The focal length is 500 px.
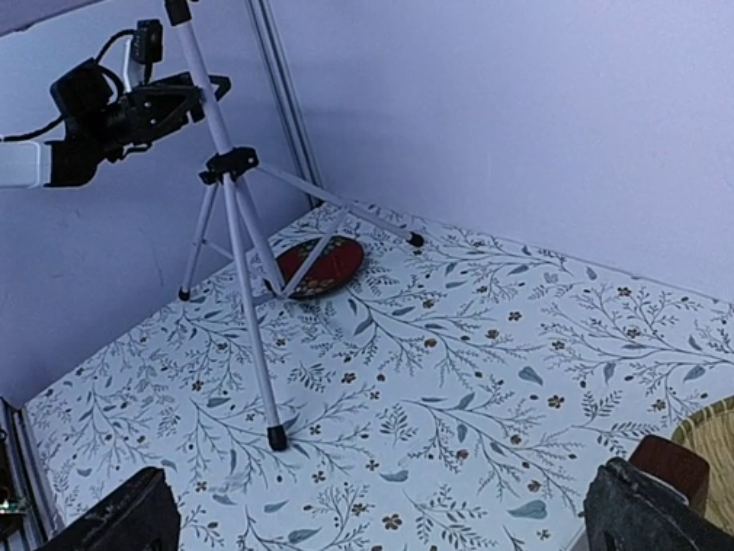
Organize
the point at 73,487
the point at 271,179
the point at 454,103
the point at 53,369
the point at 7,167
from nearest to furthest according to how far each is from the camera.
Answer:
the point at 7,167 < the point at 73,487 < the point at 454,103 < the point at 53,369 < the point at 271,179

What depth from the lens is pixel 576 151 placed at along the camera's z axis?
1.814 ft

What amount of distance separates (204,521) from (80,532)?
44.5cm

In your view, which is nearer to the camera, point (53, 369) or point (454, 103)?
point (454, 103)

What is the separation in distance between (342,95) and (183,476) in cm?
63.5

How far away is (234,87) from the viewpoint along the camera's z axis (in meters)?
0.839

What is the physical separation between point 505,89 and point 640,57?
188 millimetres

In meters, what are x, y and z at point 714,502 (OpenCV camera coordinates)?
(0.286, 0.194, 0.313)

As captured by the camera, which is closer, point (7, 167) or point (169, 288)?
point (7, 167)

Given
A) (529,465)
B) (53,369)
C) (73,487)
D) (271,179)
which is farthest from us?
(271,179)

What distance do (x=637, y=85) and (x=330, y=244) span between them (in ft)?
1.724

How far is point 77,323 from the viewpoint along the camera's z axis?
760mm

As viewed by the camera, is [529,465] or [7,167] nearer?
[529,465]

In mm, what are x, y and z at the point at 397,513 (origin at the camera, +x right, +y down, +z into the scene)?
(27, 216, 413)

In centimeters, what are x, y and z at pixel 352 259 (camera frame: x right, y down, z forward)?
(-2.2, -2.4, 75.1)

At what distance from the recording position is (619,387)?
0.456m

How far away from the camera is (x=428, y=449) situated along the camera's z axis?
46.3cm

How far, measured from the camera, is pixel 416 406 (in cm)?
51.2

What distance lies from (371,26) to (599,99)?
0.358m

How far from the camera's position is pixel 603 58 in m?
0.458

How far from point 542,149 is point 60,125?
702 mm

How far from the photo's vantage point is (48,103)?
62.4 cm

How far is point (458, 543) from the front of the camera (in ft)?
1.230
